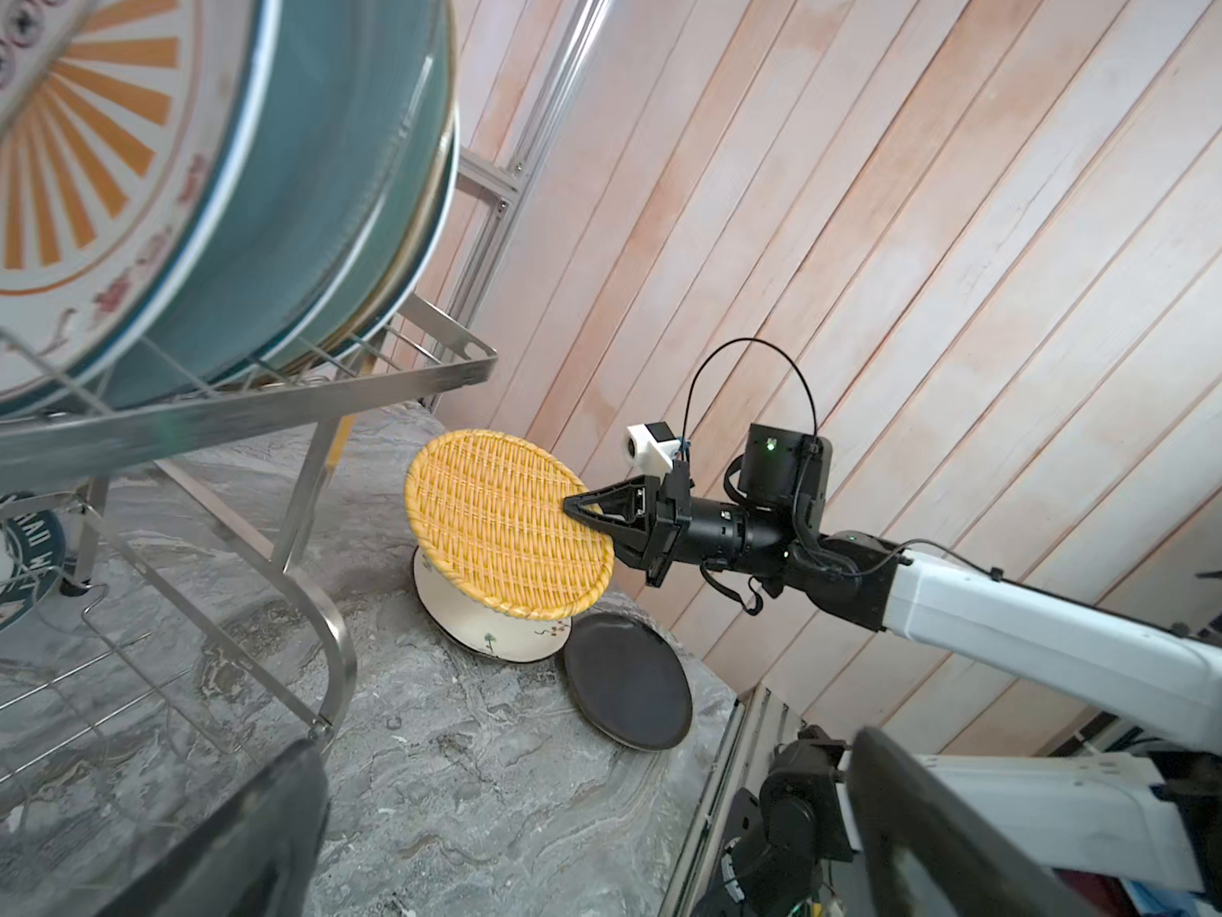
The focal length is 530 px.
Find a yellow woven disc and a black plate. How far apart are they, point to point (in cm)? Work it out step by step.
Yellow woven disc: pixel (487, 488), depth ≈ 43.7 cm
Black plate: pixel (629, 688), depth ≈ 61.1 cm
Gap in the image plane ≈ 26.0 cm
Depth gap = 61.1 − 43.7 = 17.4 cm
Straight-line distance = √(gap in the image plane² + depth gap²) = √(26.0² + 17.4²) = 31.3 cm
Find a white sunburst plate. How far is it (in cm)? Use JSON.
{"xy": [62, 98], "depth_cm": 14.4}
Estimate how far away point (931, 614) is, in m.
0.375
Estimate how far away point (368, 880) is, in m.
0.349
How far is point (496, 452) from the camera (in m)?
0.465
